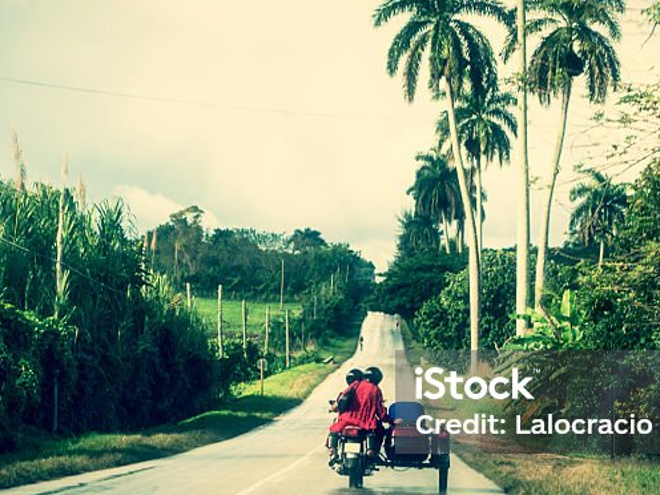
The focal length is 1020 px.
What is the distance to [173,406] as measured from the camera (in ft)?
162

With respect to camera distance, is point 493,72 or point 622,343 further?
point 493,72

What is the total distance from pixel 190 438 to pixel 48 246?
8.70m

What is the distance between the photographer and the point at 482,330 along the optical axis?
65.6m

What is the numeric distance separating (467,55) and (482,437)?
20.1 m

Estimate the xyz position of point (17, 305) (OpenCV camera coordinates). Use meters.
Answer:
(-10.93, 2.03, 35.06)

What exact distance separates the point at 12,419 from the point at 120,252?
13.5 m

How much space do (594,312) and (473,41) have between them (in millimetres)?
26718

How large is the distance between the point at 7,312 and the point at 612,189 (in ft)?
68.7

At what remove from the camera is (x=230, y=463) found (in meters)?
23.5

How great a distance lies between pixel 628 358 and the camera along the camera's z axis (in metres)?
24.5

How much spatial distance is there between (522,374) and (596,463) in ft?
25.1

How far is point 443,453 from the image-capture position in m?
17.4

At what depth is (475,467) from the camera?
23.4 m

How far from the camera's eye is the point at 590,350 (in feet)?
85.9

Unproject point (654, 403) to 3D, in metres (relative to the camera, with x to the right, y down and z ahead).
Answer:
(7.61, 3.69, 24.61)

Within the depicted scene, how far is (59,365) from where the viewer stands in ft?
109

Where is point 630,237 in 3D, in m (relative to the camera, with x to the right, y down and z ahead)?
(5.29, -0.18, 18.44)

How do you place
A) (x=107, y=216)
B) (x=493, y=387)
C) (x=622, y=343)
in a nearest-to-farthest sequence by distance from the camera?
1. (x=622, y=343)
2. (x=493, y=387)
3. (x=107, y=216)

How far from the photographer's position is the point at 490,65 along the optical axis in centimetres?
4855

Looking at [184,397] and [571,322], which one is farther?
[184,397]

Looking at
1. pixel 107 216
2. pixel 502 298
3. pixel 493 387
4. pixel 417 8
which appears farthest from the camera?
pixel 502 298

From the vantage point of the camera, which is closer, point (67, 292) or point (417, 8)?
point (67, 292)
